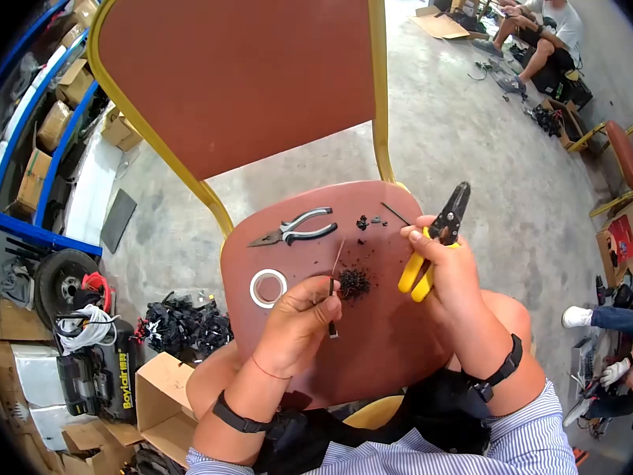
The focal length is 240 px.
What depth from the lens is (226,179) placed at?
3.182ft

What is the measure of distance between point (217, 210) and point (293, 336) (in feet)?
1.125

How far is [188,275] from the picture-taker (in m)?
0.929

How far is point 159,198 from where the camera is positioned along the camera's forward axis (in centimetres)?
105.1

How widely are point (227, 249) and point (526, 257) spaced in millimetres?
1089

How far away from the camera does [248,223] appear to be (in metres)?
0.438

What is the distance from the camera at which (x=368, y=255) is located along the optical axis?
40.1 centimetres

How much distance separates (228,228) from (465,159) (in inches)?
37.58

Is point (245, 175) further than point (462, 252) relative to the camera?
Yes

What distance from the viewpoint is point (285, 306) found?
28.0 centimetres

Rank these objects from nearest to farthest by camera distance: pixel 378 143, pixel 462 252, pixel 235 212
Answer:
pixel 462 252 → pixel 378 143 → pixel 235 212

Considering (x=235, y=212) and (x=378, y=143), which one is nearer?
(x=378, y=143)

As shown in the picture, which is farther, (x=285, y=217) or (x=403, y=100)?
(x=403, y=100)

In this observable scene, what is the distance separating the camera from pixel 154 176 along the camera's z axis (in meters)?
1.090

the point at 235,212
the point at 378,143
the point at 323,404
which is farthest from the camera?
the point at 235,212

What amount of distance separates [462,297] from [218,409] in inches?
13.11

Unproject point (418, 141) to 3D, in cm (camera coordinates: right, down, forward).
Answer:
(43.1, -41.3, 91.8)

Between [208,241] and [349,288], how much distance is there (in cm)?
75.0

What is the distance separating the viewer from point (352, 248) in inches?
16.07

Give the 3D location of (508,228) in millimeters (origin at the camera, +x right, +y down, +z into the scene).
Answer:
(794, -43, 778)

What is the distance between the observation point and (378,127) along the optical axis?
40.4cm

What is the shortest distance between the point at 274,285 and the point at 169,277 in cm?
81.5

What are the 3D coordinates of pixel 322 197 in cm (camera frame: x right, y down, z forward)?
(1.0, -7.2, 42.9)
